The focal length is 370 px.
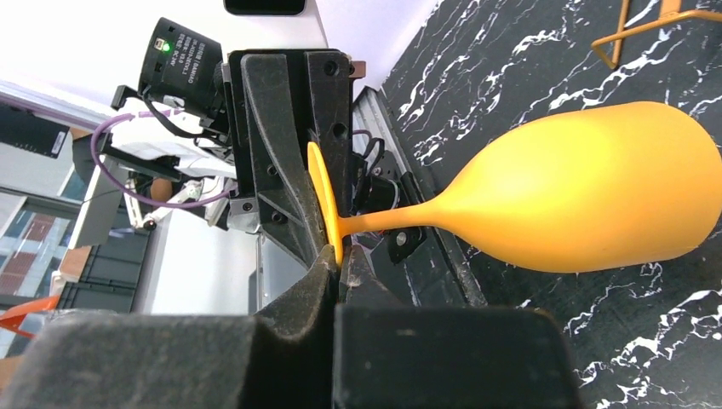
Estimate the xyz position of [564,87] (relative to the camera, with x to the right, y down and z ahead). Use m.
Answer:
(0.213, -0.127, 0.383)

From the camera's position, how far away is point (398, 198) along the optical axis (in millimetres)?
554

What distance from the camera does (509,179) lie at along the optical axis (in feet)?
0.529

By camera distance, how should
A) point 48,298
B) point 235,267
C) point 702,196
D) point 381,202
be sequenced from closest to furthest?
point 702,196 < point 381,202 < point 48,298 < point 235,267

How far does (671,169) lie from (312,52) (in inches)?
6.63

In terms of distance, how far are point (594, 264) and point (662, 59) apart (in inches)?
10.40

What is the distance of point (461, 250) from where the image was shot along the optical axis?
443 millimetres

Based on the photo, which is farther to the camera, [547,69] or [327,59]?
[547,69]

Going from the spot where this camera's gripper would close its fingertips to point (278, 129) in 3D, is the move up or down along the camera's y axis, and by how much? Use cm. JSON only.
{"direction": "up", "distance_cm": 5.7}

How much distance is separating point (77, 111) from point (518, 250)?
0.791 metres

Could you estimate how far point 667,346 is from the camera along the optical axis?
0.260 m

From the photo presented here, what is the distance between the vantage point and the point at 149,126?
40.7cm

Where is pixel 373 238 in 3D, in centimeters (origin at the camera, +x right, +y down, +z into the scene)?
(1.9, 4.8, 59.9)

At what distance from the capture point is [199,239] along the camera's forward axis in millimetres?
2493

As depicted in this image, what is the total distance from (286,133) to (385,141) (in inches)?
18.87

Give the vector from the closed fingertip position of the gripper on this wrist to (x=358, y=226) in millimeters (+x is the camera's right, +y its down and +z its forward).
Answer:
(6, -10, 8)

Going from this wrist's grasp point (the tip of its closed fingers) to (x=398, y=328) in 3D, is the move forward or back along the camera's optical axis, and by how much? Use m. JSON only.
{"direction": "back", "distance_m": 0.116}

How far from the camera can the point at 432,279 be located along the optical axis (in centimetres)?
47.0

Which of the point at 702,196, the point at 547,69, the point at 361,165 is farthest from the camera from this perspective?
the point at 361,165

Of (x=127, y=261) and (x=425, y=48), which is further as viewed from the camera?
(x=127, y=261)

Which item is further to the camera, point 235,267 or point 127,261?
point 235,267

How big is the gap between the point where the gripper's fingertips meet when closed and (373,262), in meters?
0.442

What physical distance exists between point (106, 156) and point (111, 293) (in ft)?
6.607

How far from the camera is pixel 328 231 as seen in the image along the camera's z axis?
0.517ft

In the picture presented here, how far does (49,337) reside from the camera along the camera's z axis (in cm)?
3.2

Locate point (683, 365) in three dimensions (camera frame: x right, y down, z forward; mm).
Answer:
(220, 108, 250)

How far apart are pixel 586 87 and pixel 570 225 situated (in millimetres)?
282
